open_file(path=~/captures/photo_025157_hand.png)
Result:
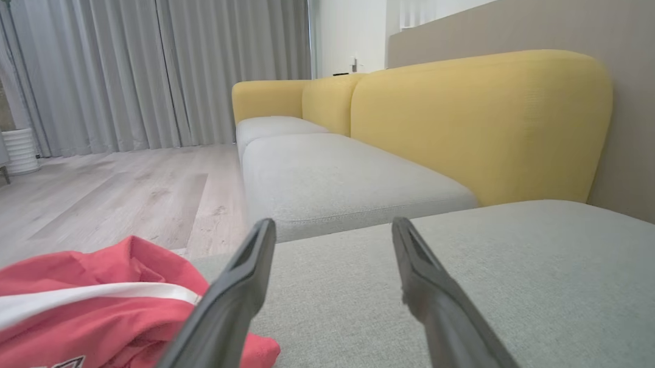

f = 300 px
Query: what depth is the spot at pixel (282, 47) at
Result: 3.4 m
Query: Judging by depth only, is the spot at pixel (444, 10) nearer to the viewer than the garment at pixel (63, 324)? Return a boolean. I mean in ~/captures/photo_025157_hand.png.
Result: False
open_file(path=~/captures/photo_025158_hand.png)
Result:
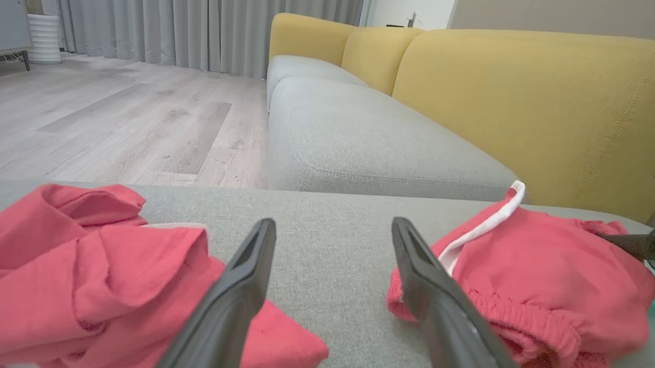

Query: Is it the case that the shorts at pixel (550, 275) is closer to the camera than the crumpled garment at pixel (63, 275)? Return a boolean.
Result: False
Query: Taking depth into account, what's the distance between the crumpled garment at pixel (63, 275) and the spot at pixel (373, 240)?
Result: 0.2 m
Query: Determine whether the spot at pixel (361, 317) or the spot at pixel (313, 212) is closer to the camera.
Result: The spot at pixel (361, 317)
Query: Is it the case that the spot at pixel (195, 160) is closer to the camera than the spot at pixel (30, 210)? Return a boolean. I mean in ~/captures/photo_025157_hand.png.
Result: False
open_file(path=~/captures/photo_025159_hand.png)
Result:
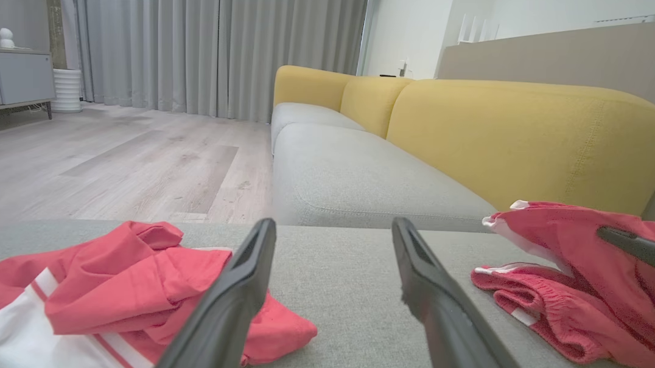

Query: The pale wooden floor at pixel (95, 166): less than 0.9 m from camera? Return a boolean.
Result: False
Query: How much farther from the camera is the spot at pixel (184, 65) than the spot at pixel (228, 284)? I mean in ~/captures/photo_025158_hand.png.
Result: 3.1 m
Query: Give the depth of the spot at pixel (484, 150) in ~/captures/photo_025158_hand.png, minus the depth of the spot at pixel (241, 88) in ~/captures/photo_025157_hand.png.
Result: -1.8 m
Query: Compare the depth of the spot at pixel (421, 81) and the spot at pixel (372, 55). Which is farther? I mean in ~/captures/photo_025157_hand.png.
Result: The spot at pixel (372, 55)
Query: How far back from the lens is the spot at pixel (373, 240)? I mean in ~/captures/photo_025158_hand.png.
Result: 0.3 m
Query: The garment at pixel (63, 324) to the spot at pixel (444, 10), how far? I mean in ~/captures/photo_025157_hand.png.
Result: 2.1 m
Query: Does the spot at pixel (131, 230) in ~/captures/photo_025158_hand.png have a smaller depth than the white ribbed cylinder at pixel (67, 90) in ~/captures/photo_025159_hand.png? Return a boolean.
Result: True
